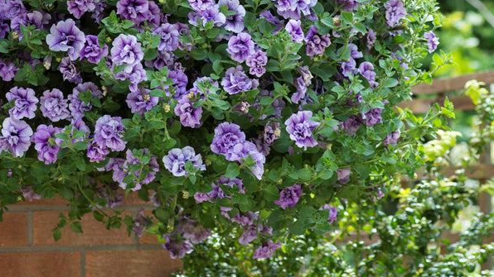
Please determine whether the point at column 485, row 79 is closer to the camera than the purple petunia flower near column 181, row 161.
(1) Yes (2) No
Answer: (2) No
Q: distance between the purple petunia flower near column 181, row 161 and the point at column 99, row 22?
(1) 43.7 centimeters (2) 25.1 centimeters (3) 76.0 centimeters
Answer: (2) 25.1 centimeters
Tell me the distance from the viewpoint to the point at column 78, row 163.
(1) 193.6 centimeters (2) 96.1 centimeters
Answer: (1) 193.6 centimeters
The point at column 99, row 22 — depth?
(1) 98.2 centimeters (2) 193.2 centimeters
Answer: (2) 193.2 centimeters
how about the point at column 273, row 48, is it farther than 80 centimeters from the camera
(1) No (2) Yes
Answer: (2) Yes
